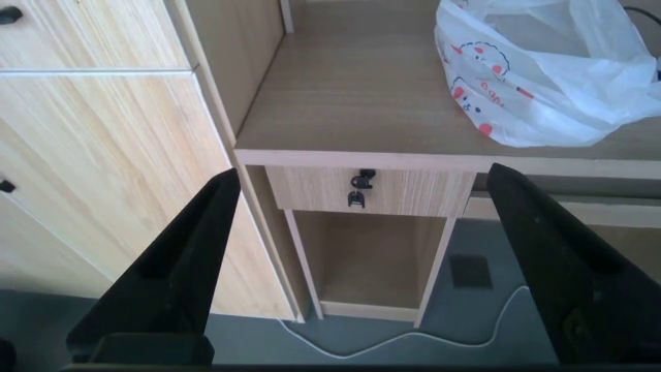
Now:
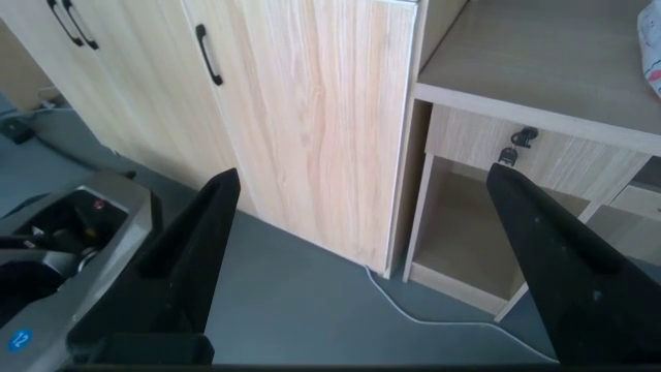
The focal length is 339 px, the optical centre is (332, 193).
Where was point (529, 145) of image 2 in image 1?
[370, 185]
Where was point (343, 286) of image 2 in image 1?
[258, 349]
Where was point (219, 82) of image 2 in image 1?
[10, 188]
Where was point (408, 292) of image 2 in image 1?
[327, 330]
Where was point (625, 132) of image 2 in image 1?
[447, 158]
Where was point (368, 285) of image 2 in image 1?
[286, 336]
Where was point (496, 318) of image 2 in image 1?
[415, 325]
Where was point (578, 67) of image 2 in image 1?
[396, 93]
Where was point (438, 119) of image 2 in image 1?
[276, 177]
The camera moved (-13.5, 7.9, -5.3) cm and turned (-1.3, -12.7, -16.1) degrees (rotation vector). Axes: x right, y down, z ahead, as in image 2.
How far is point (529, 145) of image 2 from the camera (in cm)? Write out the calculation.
Match in image 1: (370, 185)
Lens distortion: small
Corrected for the turn = (370, 185) rotated by (1.3, 12.7, 16.1) degrees = (450, 199)
Shift in x = 450 − 529 = -79 px
Pixels from centre = 450 − 332 = 118 px
Depth = (focal length × move right − pixels from centre × move ahead) ÷ shift = (339 × (-13.5) − 118 × (-5.3)) ÷ (-79) = (-4576.5 − (-625.4)) ÷ (-79) = -3951.1 ÷ (-79) = 50.0 cm
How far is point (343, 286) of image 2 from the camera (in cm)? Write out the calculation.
Match in image 1: (258, 349)
Lens distortion: small
Corrected for the turn = (258, 349) rotated by (1.3, 12.7, 16.1) degrees = (296, 319)
Shift in x = 296 − 343 = -47 px
Pixels from centre = 296 − 332 = -36 px
Depth = (focal length × move right − pixels from centre × move ahead) ÷ shift = (339 × (-13.5) − (-36) × (-5.3)) ÷ (-47) = (-4576.5 − 190.8) ÷ (-47) = -4767.3 ÷ (-47) = 101.4 cm
